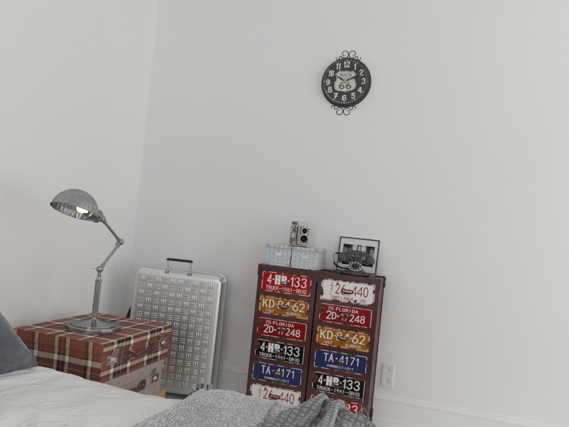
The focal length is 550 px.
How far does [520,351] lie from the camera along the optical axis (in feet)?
10.4

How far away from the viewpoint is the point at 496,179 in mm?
3268

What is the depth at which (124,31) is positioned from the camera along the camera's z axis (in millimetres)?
3627

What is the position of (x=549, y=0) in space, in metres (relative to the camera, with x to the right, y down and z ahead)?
(1.57, -1.26, 3.24)

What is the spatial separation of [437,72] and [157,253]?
224 cm

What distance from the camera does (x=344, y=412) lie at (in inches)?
73.6

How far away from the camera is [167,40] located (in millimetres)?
3959

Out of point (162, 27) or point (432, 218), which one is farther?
point (162, 27)

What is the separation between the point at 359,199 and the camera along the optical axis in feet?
11.5

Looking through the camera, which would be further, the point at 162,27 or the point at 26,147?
the point at 162,27

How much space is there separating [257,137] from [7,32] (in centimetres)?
161

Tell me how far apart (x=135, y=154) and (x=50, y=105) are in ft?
2.95

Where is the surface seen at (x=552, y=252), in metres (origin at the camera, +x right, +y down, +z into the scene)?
(1.55, 0.23, 3.16)

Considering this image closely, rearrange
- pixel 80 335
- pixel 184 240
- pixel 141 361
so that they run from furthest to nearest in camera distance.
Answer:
pixel 184 240
pixel 141 361
pixel 80 335

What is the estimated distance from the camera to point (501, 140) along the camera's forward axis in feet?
10.7

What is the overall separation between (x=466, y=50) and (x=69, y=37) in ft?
7.75

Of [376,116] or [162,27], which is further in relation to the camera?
[162,27]

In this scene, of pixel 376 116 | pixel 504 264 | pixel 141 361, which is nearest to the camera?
pixel 141 361

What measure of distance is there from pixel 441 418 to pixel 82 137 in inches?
108

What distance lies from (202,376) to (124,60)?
214 centimetres

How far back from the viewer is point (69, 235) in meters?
3.28

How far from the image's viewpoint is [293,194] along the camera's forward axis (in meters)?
3.62

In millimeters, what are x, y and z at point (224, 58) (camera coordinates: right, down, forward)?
(-417, -1082, 3822)
